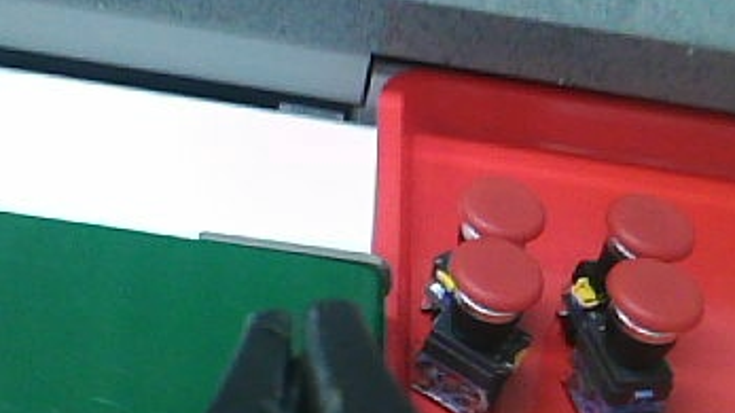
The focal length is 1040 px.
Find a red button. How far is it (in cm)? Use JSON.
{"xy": [653, 229], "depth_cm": 44.7}
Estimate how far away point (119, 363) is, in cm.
37.0
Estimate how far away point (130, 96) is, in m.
0.60
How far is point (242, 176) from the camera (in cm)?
55.6
